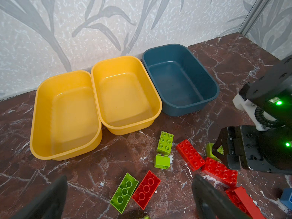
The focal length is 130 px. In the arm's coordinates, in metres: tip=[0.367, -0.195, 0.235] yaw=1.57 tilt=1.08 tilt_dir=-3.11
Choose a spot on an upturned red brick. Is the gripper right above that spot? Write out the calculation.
Upturned red brick: pixel (146, 189)
Spot straight below the gripper: (133, 197)
Gap right in the picture ≈ 0.029 m
Gap up in the picture ≈ 0.014 m
Picture right, in the arm's axes = (cos(yaw), sin(yaw)) = (cos(1.57), sin(1.57)) = (0.001, 1.000)
Picture up, in the arm's axes = (-sin(yaw), cos(yaw)) = (-1.000, 0.001)
Move = gap right × picture right + gap up × picture up = 0.029 × (0.001, 1.000) + 0.014 × (-1.000, 0.001) = (-0.014, 0.029) m
Target = tip + move = (0.367, -0.195) + (-0.014, 0.029) = (0.353, -0.166) m
Length of the move = √((-0.014)² + 0.029²) = 0.032 m
Lined up (within 0.02 m)? 0.032 ≥ 0.02, so no
